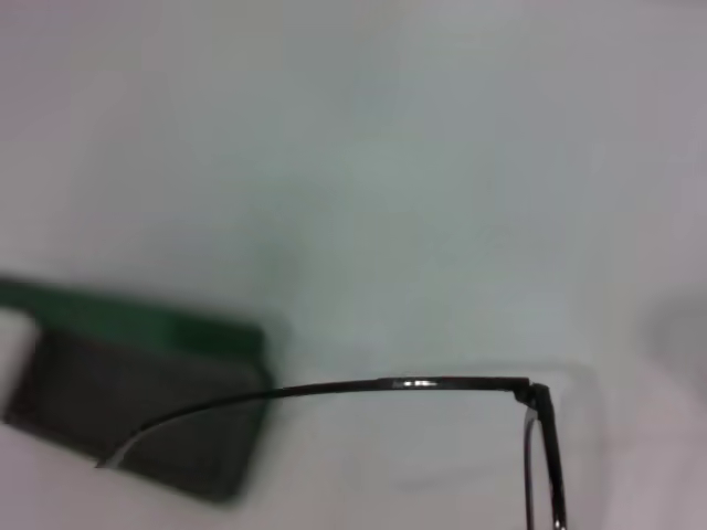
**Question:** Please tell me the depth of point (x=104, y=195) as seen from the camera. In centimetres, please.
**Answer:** 43.0 cm.

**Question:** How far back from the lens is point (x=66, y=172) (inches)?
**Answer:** 17.8 in.

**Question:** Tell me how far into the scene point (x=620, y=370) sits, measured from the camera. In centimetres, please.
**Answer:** 28.0 cm.

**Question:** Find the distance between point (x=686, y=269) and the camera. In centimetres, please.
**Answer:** 28.4 cm.

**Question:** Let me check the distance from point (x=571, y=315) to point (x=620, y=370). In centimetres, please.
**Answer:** 3.3 cm.

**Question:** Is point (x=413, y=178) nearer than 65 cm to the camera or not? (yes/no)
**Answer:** Yes.

